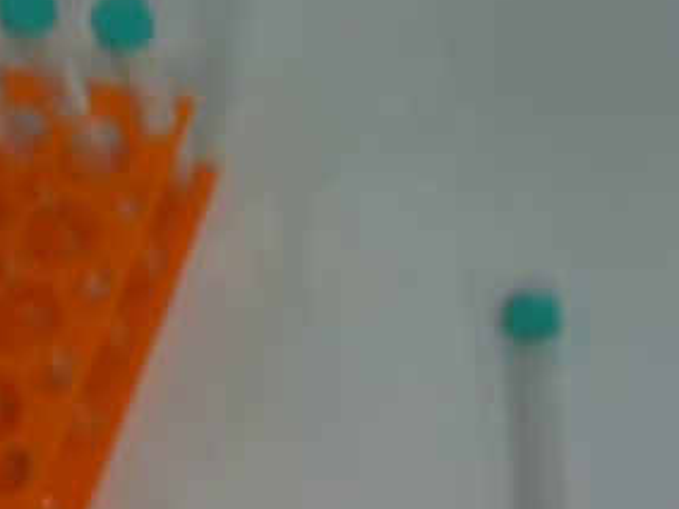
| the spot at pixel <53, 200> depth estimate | 53.1 centimetres. |
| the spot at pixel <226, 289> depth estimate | 55.8 centimetres. |
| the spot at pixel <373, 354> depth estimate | 53.9 centimetres. |
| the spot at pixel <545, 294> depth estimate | 54.4 centimetres. |
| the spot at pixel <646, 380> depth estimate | 52.3 centimetres. |
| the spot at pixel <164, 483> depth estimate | 52.3 centimetres. |
